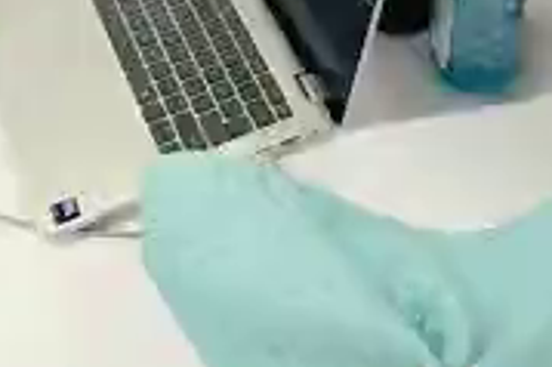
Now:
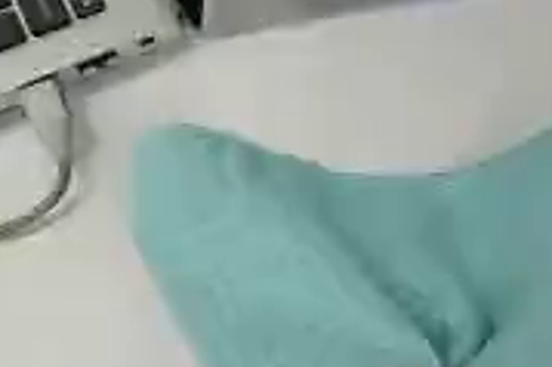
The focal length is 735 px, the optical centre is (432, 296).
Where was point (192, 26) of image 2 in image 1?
[336, 125]
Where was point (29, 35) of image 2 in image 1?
[255, 127]
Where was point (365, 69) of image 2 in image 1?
[428, 148]
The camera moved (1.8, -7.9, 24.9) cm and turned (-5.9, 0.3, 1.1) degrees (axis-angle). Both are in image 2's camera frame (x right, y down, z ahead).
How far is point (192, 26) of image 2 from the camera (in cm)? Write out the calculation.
Same point in image 1: (336, 125)
Lens distortion: small
Corrected for the turn = (336, 125) rotated by (5.9, -0.3, -1.1) degrees = (325, 45)
Disparity in x = 325 - 192 = 133 px
Pixels from centre = 325 - 432 = -107 px
Depth = (focal length * move right - pixels from centre * move ahead) / disparity = (735 * 1.8 - (-107) * 24.9) / 133 = (1323 - (-2664.3)) / 133 = 3987.3 / 133 = 30.0 cm
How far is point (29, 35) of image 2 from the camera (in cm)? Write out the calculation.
Same point in image 1: (255, 127)
Lens distortion: small
Corrected for the turn = (255, 127) rotated by (5.9, -0.3, -1.1) degrees = (242, 48)
Disparity in x = 242 - 29 = 213 px
Pixels from centre = 242 - 432 = -190 px
Depth = (focal length * move right - pixels from centre * move ahead) / disparity = (735 * 1.8 - (-190) * 24.9) / 213 = (1323 - (-4731)) / 213 = 6054 / 213 = 28.4 cm
